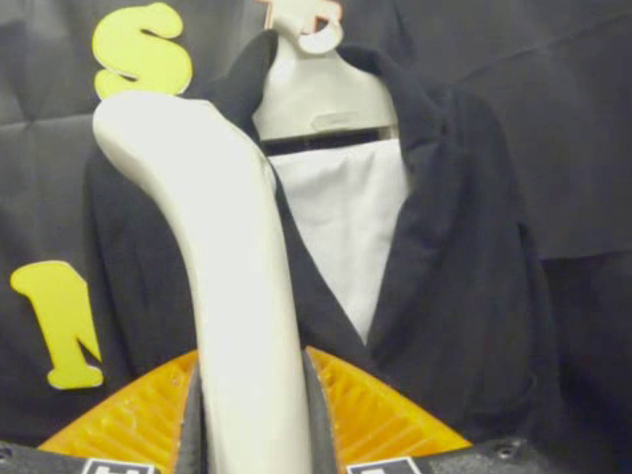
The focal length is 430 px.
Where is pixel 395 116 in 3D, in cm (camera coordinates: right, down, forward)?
(7.2, -11.9, 35.9)

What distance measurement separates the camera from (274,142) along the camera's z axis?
1.096 feet

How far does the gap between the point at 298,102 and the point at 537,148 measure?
0.469m

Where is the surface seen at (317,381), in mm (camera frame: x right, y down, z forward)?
(2, 49, 118)

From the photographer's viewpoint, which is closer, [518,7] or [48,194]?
[518,7]

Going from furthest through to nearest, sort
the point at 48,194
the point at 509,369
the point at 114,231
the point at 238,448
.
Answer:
the point at 48,194 > the point at 509,369 > the point at 114,231 > the point at 238,448

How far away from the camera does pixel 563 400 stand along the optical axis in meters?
0.675

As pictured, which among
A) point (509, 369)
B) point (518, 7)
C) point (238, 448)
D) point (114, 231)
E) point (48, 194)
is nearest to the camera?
point (238, 448)

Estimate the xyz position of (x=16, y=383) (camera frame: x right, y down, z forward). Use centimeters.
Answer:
(-57.8, 36.8, 65.5)

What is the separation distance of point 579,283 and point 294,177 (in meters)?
0.540

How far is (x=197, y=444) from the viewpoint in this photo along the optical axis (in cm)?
8.8

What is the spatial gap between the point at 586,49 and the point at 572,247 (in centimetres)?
34.2

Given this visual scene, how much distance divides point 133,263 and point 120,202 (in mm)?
54

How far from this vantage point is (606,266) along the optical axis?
0.538 meters

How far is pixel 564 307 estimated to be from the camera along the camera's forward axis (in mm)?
629

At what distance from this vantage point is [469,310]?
0.351 metres

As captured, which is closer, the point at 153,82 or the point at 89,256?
the point at 89,256

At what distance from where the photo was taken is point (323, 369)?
128mm

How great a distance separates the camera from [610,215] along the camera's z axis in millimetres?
515

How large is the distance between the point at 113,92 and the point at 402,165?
595 millimetres

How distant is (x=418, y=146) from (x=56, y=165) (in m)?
0.627

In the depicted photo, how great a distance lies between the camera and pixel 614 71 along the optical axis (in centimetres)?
44.7

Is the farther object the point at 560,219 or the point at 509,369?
the point at 560,219
